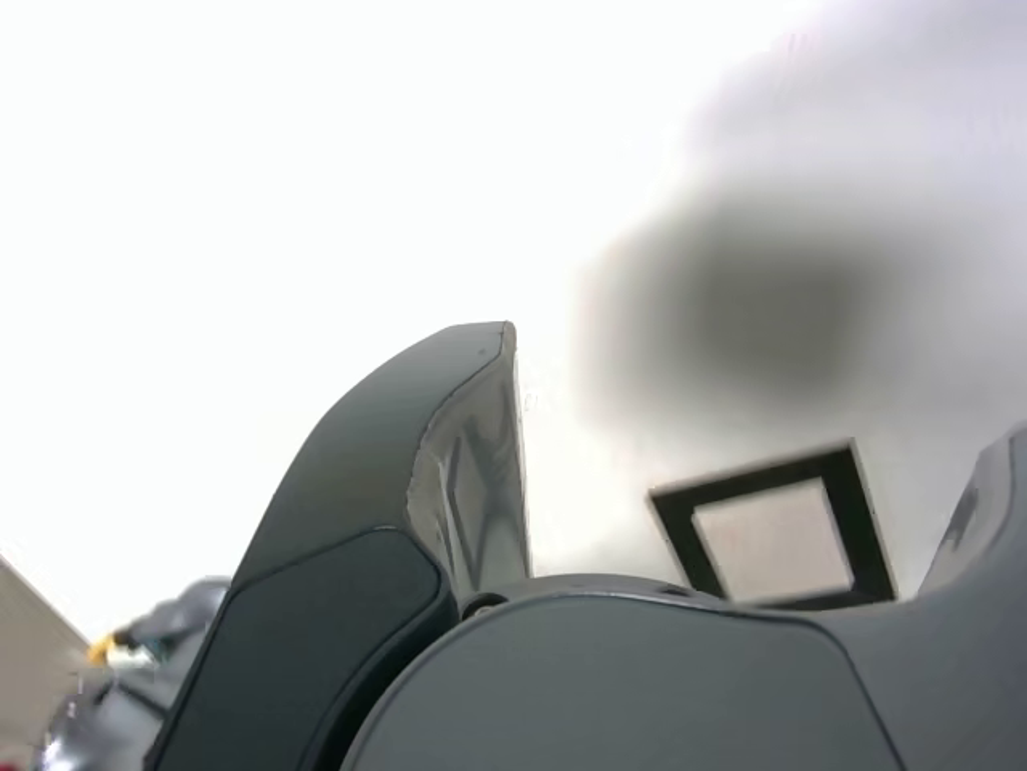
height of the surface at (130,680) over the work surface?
Approximately 3.2 inches.
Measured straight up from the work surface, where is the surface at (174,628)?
Approximately 1.1 inches.
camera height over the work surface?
Approximately 10.0 inches.
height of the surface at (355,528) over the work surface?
Approximately 8.0 inches.
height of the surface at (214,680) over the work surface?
Approximately 8.8 inches.
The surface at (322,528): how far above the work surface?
Approximately 8.0 inches.
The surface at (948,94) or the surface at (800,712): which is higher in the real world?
The surface at (800,712).
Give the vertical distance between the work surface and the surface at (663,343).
Approximately 0.0 inches.
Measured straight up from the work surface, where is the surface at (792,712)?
Approximately 8.7 inches.
